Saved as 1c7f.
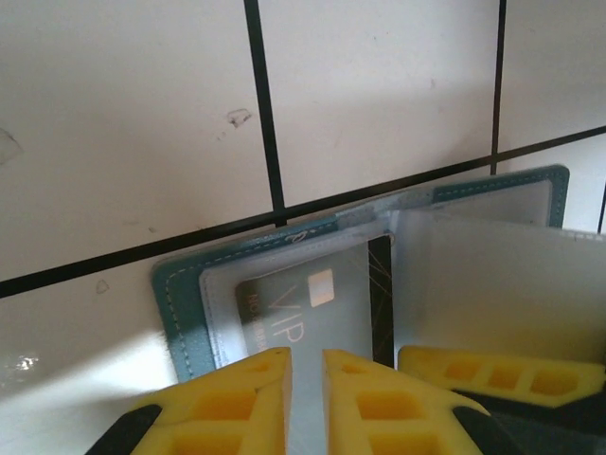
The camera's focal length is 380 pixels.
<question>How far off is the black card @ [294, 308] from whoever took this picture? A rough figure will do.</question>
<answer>roughly 0.12 m</answer>
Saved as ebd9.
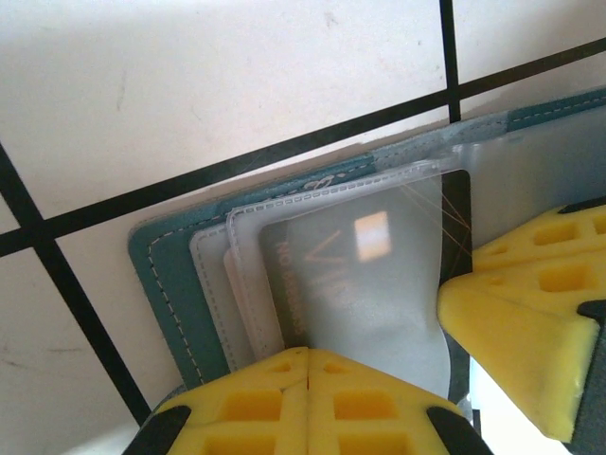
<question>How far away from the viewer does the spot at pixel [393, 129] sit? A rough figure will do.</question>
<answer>roughly 0.09 m</answer>
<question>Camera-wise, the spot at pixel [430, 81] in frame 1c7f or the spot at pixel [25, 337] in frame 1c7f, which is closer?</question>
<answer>the spot at pixel [25, 337] in frame 1c7f</answer>
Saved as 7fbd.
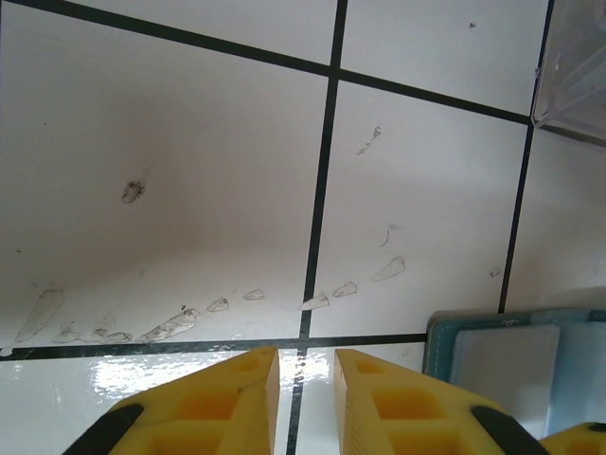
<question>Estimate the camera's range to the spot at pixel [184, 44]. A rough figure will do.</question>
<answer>roughly 0.12 m</answer>
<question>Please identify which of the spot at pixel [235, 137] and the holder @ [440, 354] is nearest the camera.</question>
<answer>the spot at pixel [235, 137]</answer>
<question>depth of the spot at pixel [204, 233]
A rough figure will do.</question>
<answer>roughly 0.12 m</answer>
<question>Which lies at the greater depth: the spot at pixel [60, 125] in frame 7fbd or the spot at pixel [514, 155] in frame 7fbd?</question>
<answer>the spot at pixel [514, 155] in frame 7fbd</answer>
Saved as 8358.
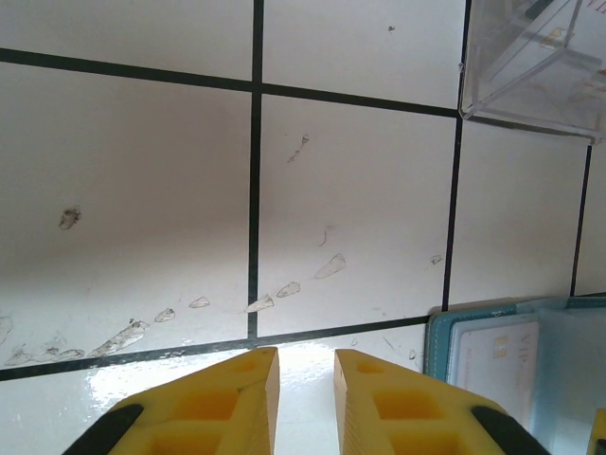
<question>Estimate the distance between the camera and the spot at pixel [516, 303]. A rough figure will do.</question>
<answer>roughly 0.21 m</answer>
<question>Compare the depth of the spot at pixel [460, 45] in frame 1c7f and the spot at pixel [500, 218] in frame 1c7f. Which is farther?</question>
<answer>the spot at pixel [500, 218] in frame 1c7f</answer>
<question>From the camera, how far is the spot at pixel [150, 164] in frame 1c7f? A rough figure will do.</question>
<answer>roughly 0.09 m</answer>
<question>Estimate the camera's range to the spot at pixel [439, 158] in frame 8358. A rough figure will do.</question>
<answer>roughly 0.18 m</answer>
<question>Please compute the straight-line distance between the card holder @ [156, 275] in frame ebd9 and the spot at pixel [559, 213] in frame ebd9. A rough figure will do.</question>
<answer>roughly 0.11 m</answer>
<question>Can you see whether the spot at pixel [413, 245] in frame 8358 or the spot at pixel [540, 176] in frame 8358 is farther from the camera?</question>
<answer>the spot at pixel [540, 176] in frame 8358</answer>
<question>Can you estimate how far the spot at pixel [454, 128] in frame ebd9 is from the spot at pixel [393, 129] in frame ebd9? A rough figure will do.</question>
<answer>roughly 0.02 m</answer>
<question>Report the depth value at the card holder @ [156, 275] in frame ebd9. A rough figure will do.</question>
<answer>roughly 0.08 m</answer>
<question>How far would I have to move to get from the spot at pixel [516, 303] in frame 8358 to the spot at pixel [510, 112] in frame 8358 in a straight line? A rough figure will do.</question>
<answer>roughly 0.10 m</answer>
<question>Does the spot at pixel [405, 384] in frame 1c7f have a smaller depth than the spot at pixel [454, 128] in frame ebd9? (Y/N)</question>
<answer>Y</answer>
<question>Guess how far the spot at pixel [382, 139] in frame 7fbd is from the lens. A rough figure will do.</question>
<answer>roughly 0.14 m</answer>
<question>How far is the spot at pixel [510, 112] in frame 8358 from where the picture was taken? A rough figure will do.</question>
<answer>roughly 0.19 m</answer>
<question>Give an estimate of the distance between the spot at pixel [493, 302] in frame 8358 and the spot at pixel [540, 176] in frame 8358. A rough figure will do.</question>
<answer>roughly 0.07 m</answer>
